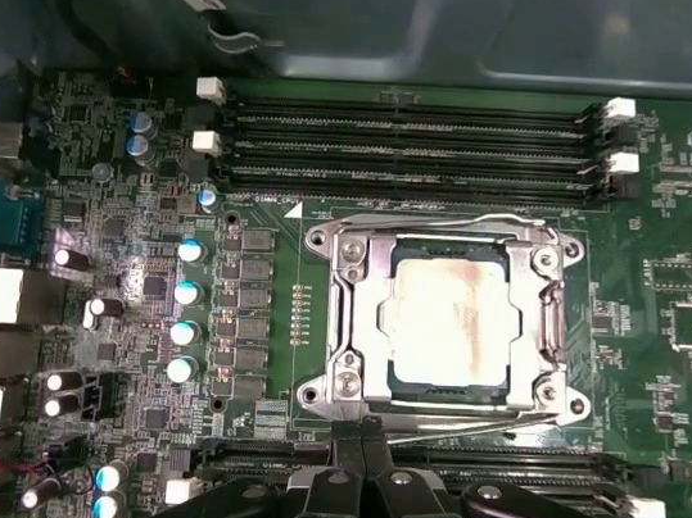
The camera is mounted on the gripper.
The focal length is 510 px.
Q1. I want to know how far the spot at (285, 350) is from the camera. Reply in plain English.
A1. I'd estimate 18.0 centimetres.

Q2. How far back from the lens is the spot at (600, 207)? Reply in plain English.
A2. It's about 19.3 centimetres away.

Q3. Which is nearer to us in this shot, the spot at (433, 505) or the spot at (85, 245)? Reply in plain English.
A3. Closer: the spot at (433, 505)

Q4. please estimate depth for the spot at (87, 175)
Reply in plain English.
A4. 18.5 centimetres or so.

Q5. depth of the cpu cover at (356, 304)
Reply in plain English.
A5. 17.9 centimetres from the camera.

Q6. Please verify whether the lens is less than 8 centimetres from the spot at (321, 395). Yes or no?
A6. no

